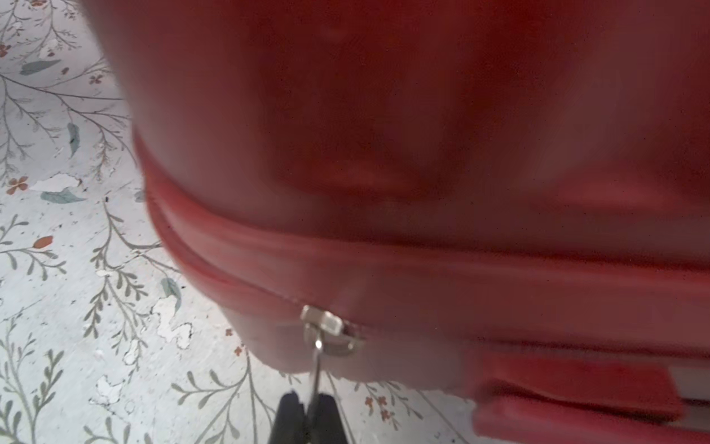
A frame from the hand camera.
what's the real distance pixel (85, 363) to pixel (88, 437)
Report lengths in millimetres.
About 33mm, straight-line.
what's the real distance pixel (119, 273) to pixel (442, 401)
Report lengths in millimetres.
About 182mm, straight-line.
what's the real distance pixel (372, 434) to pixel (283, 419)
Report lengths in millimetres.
About 106mm, straight-line.
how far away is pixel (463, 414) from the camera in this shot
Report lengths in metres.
I'd say 0.184m.
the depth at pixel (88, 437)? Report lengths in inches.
It's 6.4in away.
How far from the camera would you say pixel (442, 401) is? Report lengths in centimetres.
Roughly 18.6cm.
